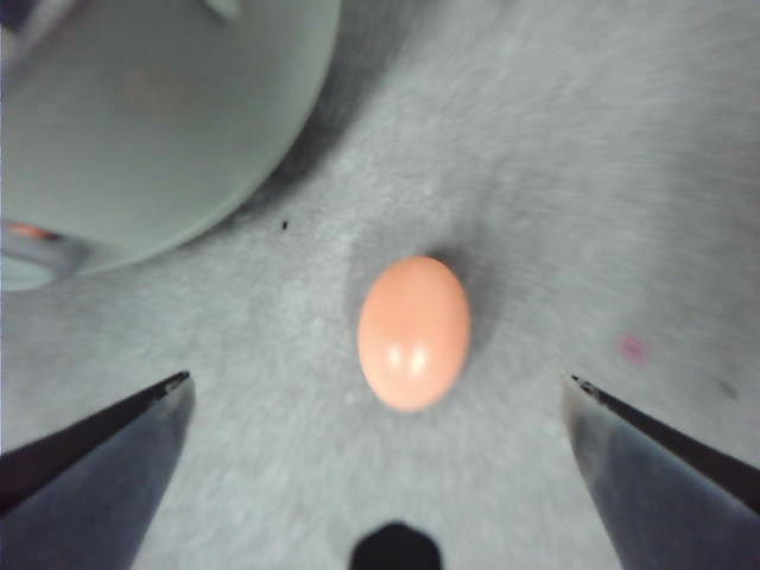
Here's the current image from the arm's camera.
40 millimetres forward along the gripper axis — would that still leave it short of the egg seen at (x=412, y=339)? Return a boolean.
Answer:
true
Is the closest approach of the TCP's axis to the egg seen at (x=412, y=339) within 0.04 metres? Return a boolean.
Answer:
true
